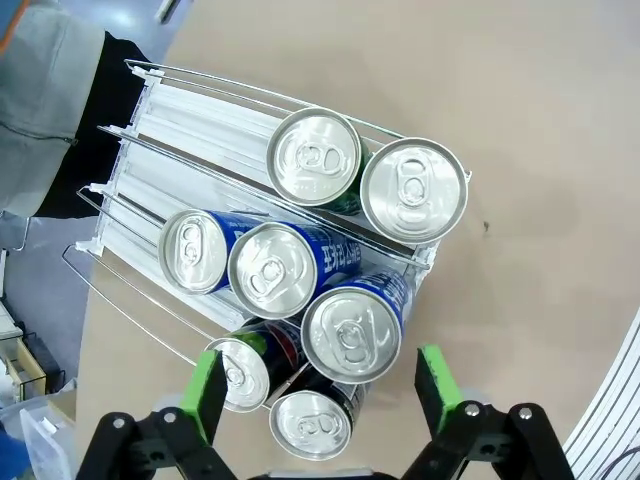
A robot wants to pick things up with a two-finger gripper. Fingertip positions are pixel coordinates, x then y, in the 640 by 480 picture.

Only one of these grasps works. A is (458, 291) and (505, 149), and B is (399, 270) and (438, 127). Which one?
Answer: B

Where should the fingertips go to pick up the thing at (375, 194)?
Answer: [[350, 232], [387, 129]]

